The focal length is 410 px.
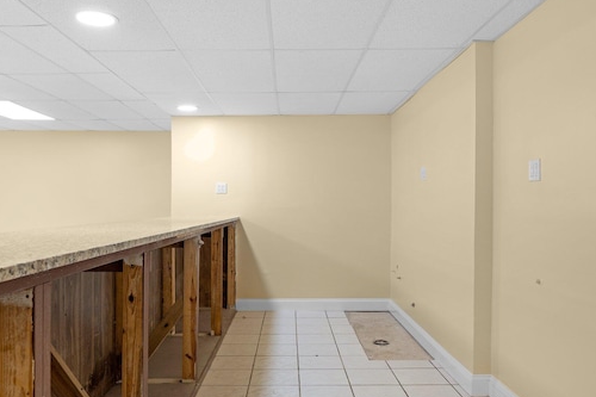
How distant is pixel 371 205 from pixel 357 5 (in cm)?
294

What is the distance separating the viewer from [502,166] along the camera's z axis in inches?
99.5

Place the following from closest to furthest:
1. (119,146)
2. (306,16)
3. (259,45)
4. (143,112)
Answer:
(306,16)
(259,45)
(143,112)
(119,146)

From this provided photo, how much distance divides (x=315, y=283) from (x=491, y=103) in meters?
2.92

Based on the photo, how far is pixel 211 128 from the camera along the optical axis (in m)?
4.86

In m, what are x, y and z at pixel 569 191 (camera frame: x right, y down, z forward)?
(1.28, -0.03, 1.95)

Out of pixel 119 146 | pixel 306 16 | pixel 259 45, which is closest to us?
pixel 306 16

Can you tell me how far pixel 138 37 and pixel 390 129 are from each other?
3.07m

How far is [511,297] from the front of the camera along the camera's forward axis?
2.42 m

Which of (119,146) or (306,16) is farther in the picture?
(119,146)

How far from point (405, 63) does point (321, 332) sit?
256 centimetres

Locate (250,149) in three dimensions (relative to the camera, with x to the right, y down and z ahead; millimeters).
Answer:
(-553, -572, 4858)

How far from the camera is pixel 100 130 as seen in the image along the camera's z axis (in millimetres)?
5974

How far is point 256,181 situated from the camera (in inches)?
192

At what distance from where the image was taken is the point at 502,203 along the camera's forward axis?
2528 mm

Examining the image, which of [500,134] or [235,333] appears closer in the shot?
[500,134]

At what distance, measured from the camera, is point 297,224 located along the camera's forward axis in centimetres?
487

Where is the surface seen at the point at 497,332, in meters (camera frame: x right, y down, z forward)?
(1.24, 0.83, 2.57)

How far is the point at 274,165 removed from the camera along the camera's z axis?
486cm

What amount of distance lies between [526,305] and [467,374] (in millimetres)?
748

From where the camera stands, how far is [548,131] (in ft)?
6.86

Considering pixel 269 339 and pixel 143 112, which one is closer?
pixel 269 339

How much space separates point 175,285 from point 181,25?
2.15m
